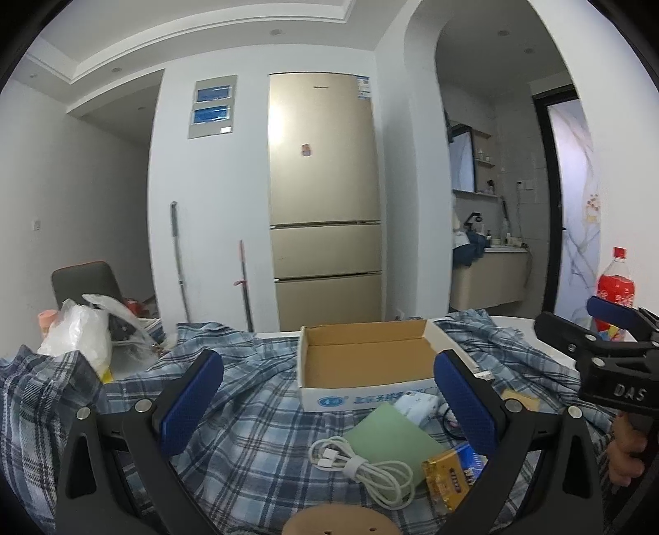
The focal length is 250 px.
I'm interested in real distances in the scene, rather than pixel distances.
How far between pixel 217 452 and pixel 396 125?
5.832 ft

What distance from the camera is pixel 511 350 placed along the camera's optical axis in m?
0.321

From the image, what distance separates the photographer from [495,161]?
1.773 m

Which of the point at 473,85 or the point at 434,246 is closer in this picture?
the point at 434,246

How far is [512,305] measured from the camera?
6.110ft

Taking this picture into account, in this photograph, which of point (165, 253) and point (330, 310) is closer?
point (330, 310)

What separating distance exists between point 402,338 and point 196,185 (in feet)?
5.343

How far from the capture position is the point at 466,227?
5.966 ft

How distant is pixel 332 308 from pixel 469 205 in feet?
4.868

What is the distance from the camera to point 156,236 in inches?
58.11

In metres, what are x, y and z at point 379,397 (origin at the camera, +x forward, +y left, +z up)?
(0.280, -0.060, -0.145)

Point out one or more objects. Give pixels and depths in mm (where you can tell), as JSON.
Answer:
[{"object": "green card", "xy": [389, 438], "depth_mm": 206}, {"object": "plaid shirt", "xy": [255, 416], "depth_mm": 270}, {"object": "coiled white cable", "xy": [363, 473]}]

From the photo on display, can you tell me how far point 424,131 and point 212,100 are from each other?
1.462 m

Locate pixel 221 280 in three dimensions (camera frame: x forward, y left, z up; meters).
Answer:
(1.624, 0.739, -0.015)

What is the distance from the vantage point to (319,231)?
3.815ft

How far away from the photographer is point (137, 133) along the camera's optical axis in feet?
7.378

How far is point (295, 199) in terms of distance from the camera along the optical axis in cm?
111.5

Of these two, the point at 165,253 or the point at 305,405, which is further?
the point at 165,253
